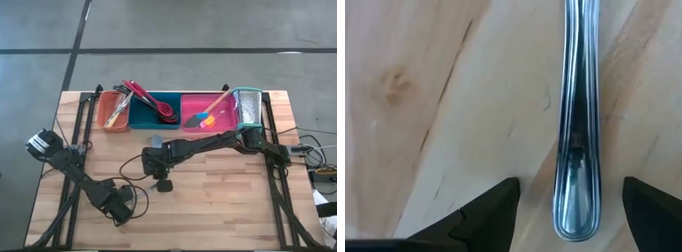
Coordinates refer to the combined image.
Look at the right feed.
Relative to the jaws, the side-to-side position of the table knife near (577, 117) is 0.1 cm right.
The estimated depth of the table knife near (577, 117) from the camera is 9.1 cm.
